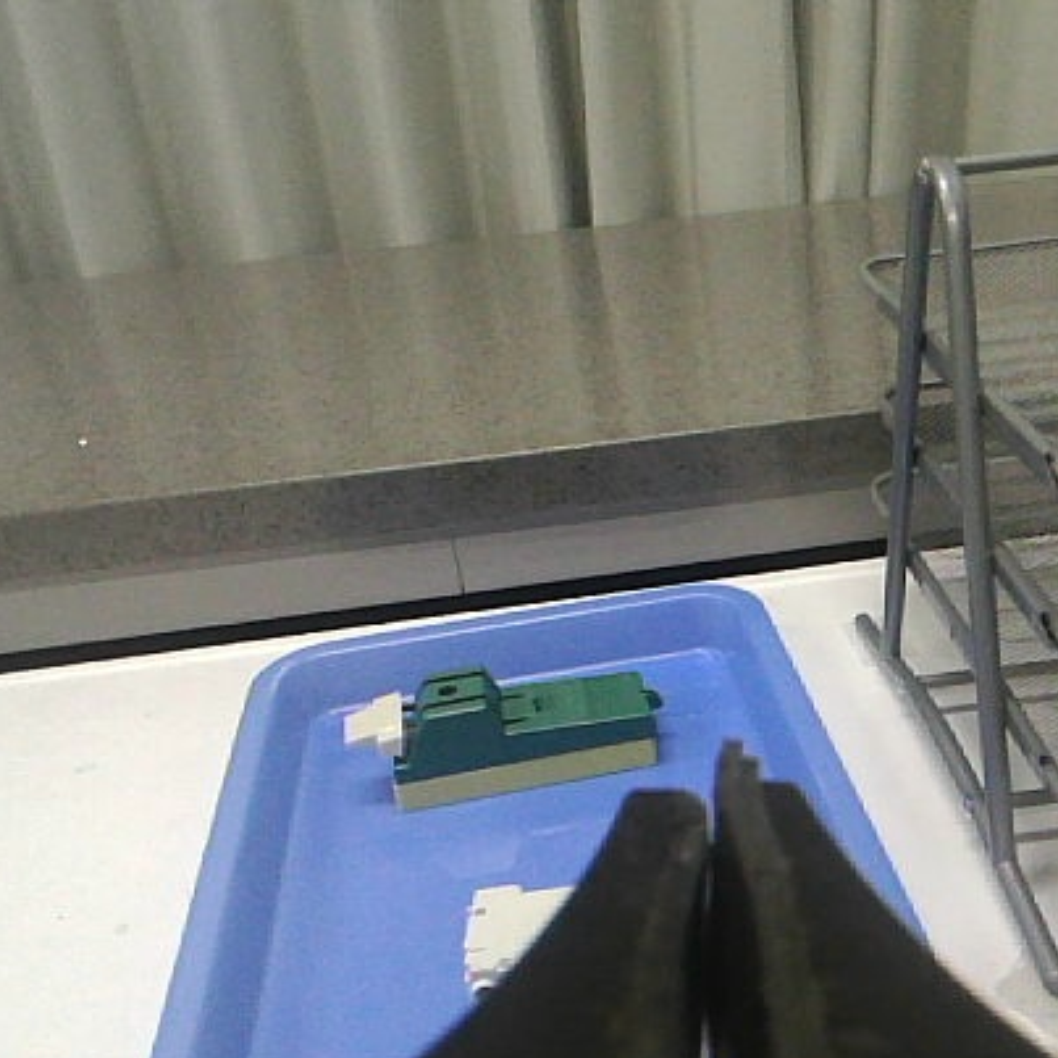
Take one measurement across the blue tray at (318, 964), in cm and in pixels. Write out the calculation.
Actual size ≈ 26.3 cm
Edge pixels: (183, 941), (814, 711)
Size in the image = √((814 - 183)² + (941 - 711)²) = 672 px
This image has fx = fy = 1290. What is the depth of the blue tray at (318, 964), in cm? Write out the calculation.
Depth = focal length × actual size / size in the image = 1290 × 26.3 / 672 = 50.5 cm
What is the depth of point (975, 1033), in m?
0.072
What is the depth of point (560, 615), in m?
0.663
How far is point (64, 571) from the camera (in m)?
0.688
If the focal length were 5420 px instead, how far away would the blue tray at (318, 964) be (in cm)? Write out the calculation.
Depth = focal length × actual size / size in the image = 5420 × 26.3 / 672 = 212.1 cm
